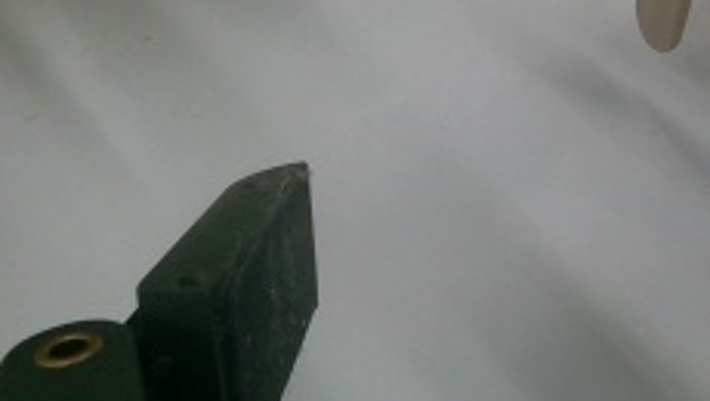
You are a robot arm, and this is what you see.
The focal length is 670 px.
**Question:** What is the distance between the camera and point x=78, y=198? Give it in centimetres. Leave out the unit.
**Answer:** 20.2

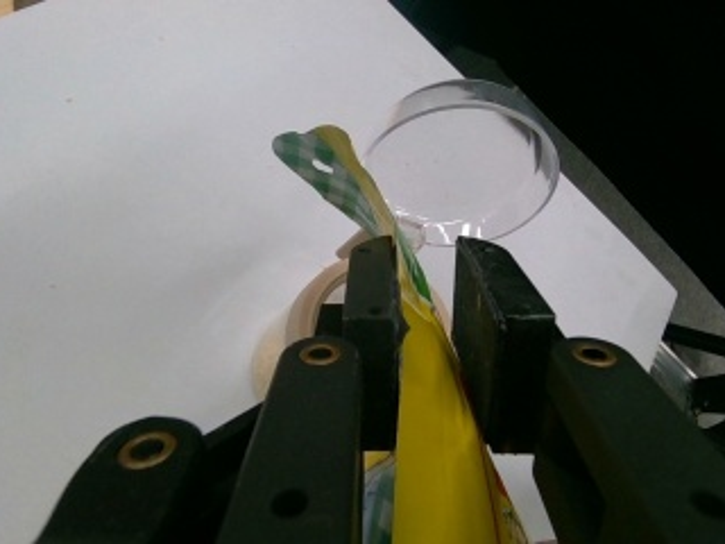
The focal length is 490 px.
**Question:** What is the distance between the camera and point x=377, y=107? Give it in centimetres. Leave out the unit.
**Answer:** 39.2

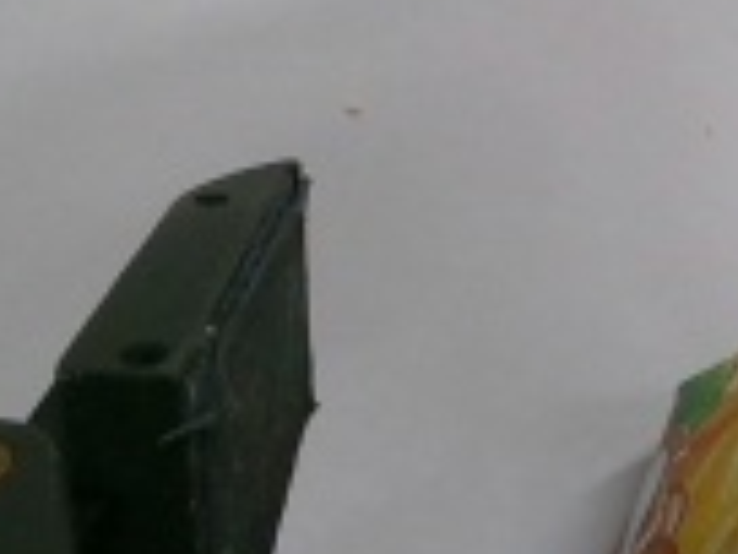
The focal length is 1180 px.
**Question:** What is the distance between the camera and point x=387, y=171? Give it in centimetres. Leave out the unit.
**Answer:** 21.9

